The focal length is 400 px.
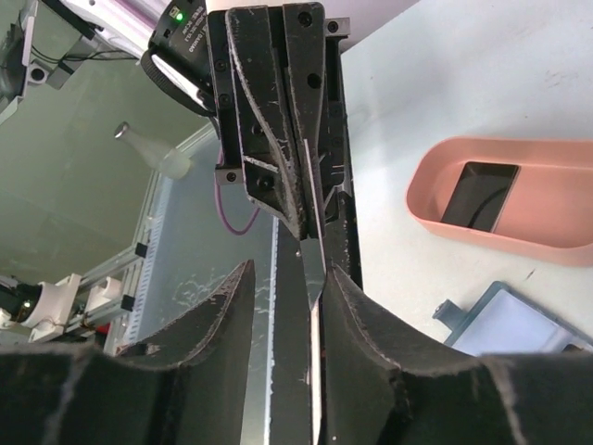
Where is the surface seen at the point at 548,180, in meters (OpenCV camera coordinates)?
(0.236, -0.039, 0.373)

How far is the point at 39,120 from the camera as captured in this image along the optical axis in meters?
1.27

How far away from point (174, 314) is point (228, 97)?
543mm

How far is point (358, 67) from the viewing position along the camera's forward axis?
0.67 meters

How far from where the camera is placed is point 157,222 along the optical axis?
0.90 metres

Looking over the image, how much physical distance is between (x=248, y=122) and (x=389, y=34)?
53.0cm

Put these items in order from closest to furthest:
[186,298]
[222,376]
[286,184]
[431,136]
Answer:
[222,376] → [286,184] → [431,136] → [186,298]

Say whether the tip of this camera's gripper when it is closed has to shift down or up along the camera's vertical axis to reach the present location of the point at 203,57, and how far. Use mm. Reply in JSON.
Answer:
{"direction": "up", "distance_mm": 131}

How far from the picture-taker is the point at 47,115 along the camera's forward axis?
1262 mm

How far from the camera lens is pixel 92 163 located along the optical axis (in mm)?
1406

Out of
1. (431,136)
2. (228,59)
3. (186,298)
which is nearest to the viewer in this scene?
(228,59)

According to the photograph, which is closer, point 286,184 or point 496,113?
point 286,184

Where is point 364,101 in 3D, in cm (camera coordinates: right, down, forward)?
(10.4, -18.5, 61.3)

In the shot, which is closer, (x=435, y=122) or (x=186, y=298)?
(x=435, y=122)

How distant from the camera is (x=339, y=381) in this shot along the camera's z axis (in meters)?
0.10

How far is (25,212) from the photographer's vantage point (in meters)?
1.56

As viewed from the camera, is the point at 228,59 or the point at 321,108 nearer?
the point at 321,108

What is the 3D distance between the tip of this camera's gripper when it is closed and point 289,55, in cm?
11.0

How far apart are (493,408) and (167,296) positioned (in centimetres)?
74.8

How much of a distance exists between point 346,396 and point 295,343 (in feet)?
1.34

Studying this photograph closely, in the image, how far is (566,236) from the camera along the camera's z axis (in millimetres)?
343

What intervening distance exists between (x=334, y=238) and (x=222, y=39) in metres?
0.35

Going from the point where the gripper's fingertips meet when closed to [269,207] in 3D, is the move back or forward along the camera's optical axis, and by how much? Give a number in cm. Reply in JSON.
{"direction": "forward", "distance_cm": 6.8}

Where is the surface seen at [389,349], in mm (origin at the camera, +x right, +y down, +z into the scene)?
(16, 23, 71)

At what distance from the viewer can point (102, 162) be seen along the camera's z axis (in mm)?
1402

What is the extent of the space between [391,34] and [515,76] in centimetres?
25.6

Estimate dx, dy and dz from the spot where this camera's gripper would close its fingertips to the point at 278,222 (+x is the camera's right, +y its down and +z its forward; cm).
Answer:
(-2.5, -1.8, 46.3)
